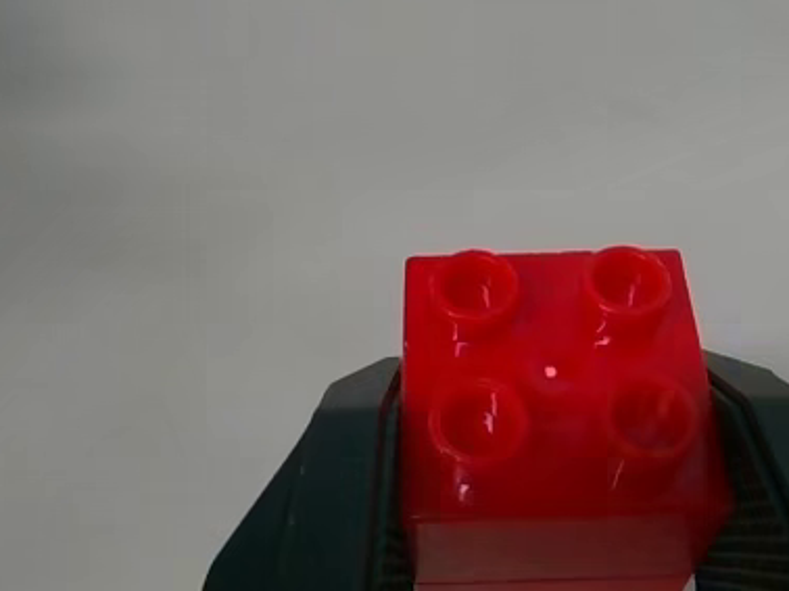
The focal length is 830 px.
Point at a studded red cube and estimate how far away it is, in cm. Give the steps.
Pixel: (568, 498)
Endpoints: (400, 440), (715, 431)
Apparent size = √((715 − 400)² + (440 − 431)²) = 315 px
Actual size ≈ 2.9 cm
Depth = focal length × actual size ÷ apparent size = 830 × 2.9 ÷ 315 = 7.6 cm
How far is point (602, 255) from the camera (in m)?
0.08
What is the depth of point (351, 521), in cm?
6.3
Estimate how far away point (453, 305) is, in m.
0.08
